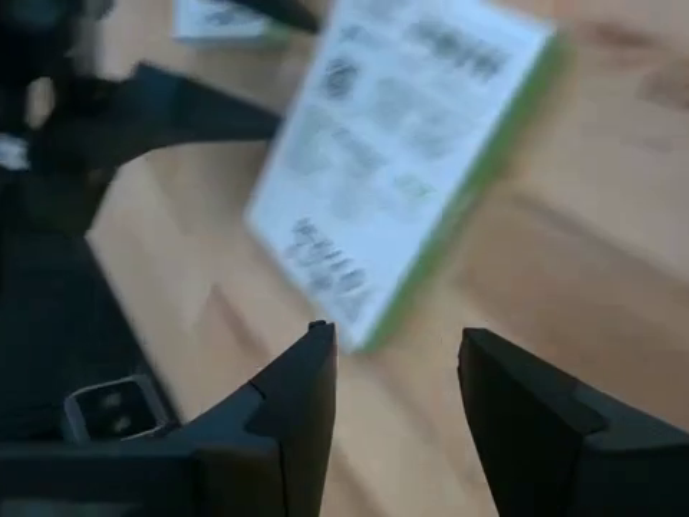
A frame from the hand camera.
As the crow flies, pixel (x=333, y=372) to the green-edged card at (x=392, y=171) is 8.0 cm.
The green-edged card at (x=392, y=171) sits 15.2 cm from the camera.
In camera coordinates, pixel (x=333, y=372) has a depth of 9.3 cm.
As for pixel (x=402, y=269) and pixel (x=158, y=328), the farther away is pixel (x=158, y=328).
Looking through the camera, pixel (x=470, y=92) is about 13.1 cm away.
Comparing pixel (x=201, y=59) with pixel (x=78, y=171), the nearer to the camera is pixel (x=78, y=171).
Measured from the camera, pixel (x=537, y=329) is 13.7 cm away.
